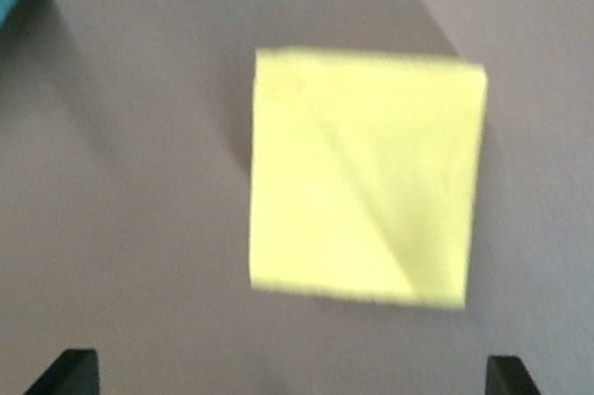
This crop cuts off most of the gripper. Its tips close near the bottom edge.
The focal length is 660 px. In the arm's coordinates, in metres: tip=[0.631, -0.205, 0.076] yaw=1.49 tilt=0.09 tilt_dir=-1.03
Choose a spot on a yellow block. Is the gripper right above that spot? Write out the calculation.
Yellow block: at (367, 177)
Going straight down, the gripper lands at: (323, 277)
Gap right in the picture ≈ 0.018 m
Gap up in the picture ≈ 0.050 m
Picture right, in the arm's axes = (cos(yaw), sin(yaw)) = (cos(1.49), sin(1.49)) = (0.081, 0.997)
Picture up, in the arm's axes = (-sin(yaw), cos(yaw)) = (-0.997, 0.081)
Move = gap right × picture right + gap up × picture up = 0.018 × (0.081, 0.997) + 0.050 × (-0.997, 0.081) = (-0.048, 0.022) m
Goal = tip + move = (0.631, -0.205) + (-0.048, 0.022) = (0.583, -0.183) m
Length of the move = √((-0.048)² + 0.022²) = 0.053 m
Lined up (within 0.02 m)? 0.053 ≥ 0.02, so no
